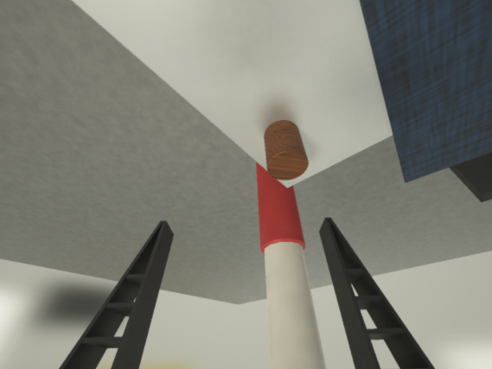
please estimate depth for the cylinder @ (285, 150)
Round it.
7 in.

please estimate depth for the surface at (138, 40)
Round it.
6 in.

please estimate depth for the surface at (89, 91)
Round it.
44 in.

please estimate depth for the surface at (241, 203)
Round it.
74 in.

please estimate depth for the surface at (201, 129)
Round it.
50 in.

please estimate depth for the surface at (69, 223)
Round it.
84 in.

